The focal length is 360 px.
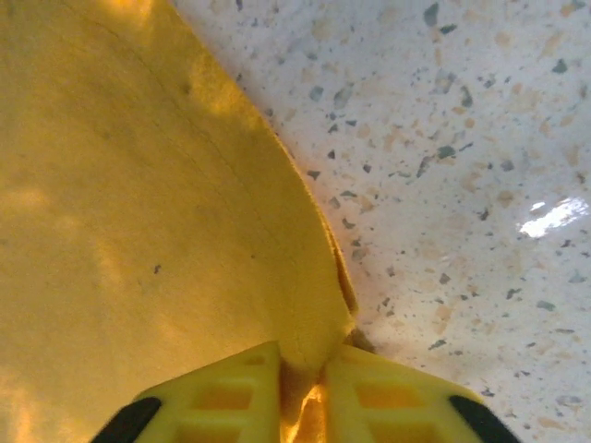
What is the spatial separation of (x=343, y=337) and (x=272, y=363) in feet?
0.057

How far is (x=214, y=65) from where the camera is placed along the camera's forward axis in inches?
2.89

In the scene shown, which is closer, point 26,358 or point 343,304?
point 343,304

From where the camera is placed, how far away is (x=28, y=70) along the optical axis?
0.280 ft

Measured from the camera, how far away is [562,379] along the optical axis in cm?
8.0

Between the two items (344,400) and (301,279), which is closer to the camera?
(344,400)

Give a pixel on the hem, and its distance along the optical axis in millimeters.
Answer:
(314,276), 82 millimeters

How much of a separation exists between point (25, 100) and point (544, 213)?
0.121 m

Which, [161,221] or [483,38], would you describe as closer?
[483,38]

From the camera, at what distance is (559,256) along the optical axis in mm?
71

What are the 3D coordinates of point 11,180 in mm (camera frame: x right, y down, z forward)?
(-82, -13, 102)

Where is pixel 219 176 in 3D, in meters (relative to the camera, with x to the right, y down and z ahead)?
(-0.018, -0.011, 0.082)

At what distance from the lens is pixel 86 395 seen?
0.134m

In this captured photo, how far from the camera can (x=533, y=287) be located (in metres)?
0.074

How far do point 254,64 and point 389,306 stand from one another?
6.2 centimetres

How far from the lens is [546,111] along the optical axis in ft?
0.206

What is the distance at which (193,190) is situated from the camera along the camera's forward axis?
0.283ft
